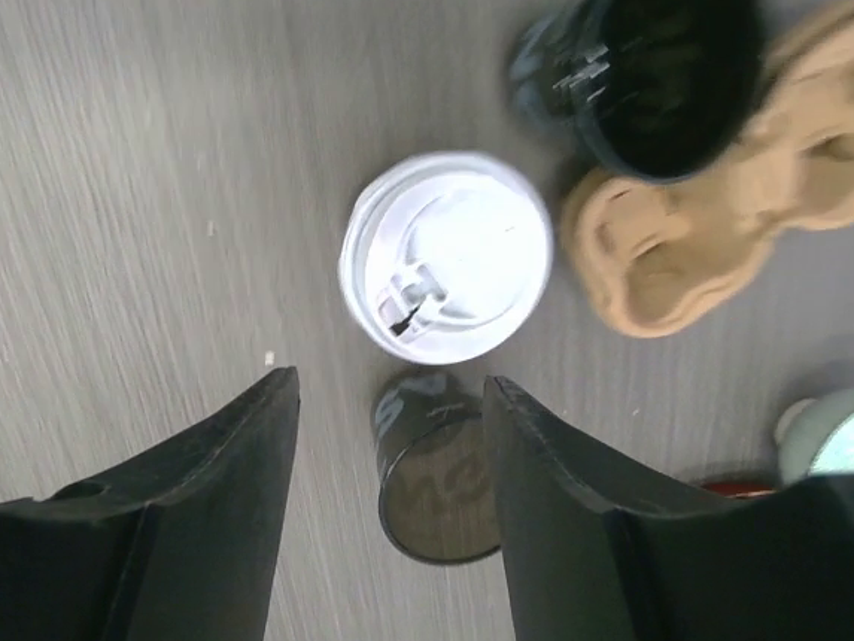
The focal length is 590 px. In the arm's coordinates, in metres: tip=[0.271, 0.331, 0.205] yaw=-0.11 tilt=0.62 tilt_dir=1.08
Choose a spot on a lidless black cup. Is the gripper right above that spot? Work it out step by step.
Lidless black cup: pixel (650, 70)
Where the gripper would land: (305, 251)
Error right in the image ≈ 0.167 m
Error up in the image ≈ 0.095 m
Image right, in the arm's axes = (cos(yaw), sin(yaw)) = (cos(-0.11), sin(-0.11)) = (0.994, -0.110)
Image up, in the arm's axes = (-sin(yaw), cos(yaw)) = (0.110, 0.994)
Move = error right × image right + error up × image up = 0.167 × (0.994, -0.110) + 0.095 × (0.110, 0.994) = (0.176, 0.076) m
Goal = tip + move = (0.271, 0.331) + (0.176, 0.076) = (0.447, 0.407) m
Distance to move = √(0.176² + 0.076²) = 0.192 m
Lined up (within 0.02 m)? 0.192 ≥ 0.02, so no
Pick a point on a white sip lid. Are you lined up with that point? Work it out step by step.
White sip lid: pixel (447, 243)
Where the gripper would land: (305, 251)
Error right in the image ≈ 0.046 m
Error up in the image ≈ 0.020 m
Image right, in the arm's axes = (cos(yaw), sin(yaw)) = (cos(-0.11), sin(-0.11)) = (0.994, -0.110)
Image up, in the arm's axes = (-sin(yaw), cos(yaw)) = (0.110, 0.994)
Move = error right × image right + error up × image up = 0.046 × (0.994, -0.110) + 0.020 × (0.110, 0.994) = (0.048, 0.015) m
Goal = tip + move = (0.271, 0.331) + (0.048, 0.015) = (0.319, 0.346) m
Distance to move = √(0.048² + 0.015²) = 0.050 m
Lined up (within 0.02 m)? 0.050 ≥ 0.02, so no
